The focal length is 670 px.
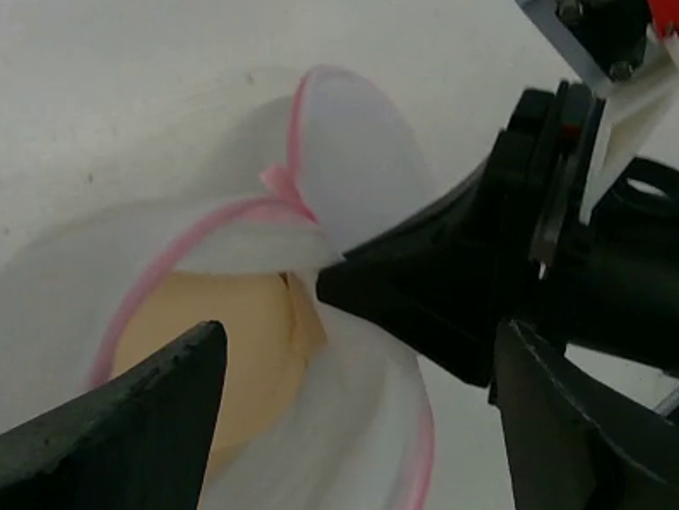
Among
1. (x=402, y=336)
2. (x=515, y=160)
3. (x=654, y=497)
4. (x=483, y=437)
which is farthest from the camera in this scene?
(x=483, y=437)

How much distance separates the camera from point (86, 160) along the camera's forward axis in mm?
342

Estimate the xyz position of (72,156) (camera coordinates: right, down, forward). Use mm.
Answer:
(-131, -49, 339)

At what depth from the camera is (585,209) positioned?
182mm

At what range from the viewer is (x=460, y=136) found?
443 mm

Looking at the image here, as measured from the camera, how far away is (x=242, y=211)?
0.845ft

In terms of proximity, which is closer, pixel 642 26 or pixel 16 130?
pixel 642 26

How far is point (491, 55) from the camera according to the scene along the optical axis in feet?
1.501

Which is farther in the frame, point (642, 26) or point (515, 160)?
point (515, 160)

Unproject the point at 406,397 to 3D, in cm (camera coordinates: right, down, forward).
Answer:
(2.8, 6.0, 28.2)

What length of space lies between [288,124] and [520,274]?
0.216 m

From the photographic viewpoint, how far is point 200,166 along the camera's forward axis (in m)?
0.367

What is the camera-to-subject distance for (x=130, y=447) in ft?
0.314

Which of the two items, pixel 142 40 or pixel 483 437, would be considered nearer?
pixel 142 40

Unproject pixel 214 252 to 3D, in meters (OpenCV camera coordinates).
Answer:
(-0.047, -0.001, 0.262)

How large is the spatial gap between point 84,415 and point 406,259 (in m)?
0.158

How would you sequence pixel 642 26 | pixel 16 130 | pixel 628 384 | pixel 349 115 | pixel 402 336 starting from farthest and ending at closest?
pixel 628 384
pixel 349 115
pixel 16 130
pixel 402 336
pixel 642 26

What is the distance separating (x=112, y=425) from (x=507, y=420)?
0.252 ft

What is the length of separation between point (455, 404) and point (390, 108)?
196 millimetres

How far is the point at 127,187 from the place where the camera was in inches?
13.78

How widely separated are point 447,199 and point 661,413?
390 mm

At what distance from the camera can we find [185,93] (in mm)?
364

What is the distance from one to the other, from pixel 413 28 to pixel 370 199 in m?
0.122
